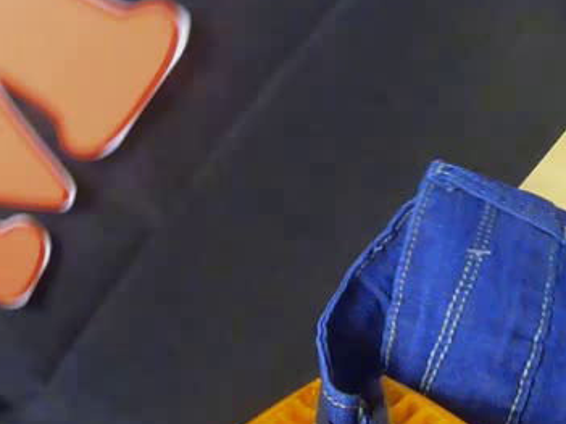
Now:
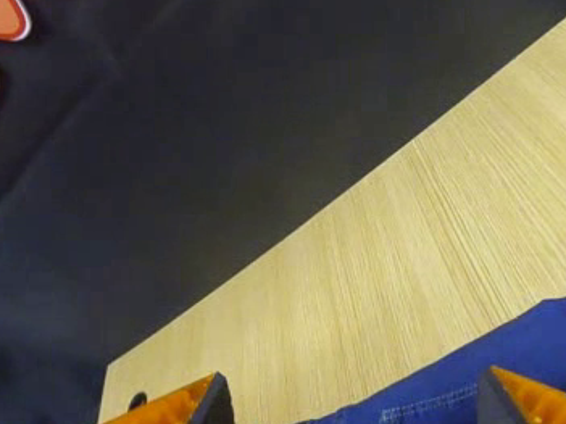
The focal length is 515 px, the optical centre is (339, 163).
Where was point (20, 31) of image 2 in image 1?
[65, 201]
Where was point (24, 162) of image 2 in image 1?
[87, 317]
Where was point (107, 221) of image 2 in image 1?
[176, 367]
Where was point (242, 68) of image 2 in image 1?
[288, 211]
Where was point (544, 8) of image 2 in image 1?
[564, 101]
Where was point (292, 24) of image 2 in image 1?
[329, 163]
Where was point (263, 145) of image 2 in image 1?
[320, 280]
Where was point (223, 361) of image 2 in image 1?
out of view
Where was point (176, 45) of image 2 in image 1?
[221, 197]
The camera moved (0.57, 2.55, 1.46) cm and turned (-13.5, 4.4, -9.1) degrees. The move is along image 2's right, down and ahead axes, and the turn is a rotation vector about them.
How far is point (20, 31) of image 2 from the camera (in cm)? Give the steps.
Same point in image 1: (65, 201)
Lens distortion: too large to triangulate
Depth ≈ 36.7 cm
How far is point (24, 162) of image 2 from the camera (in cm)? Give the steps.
Same point in image 1: (87, 317)
Lens distortion: too large to triangulate
Depth ≈ 45.7 cm
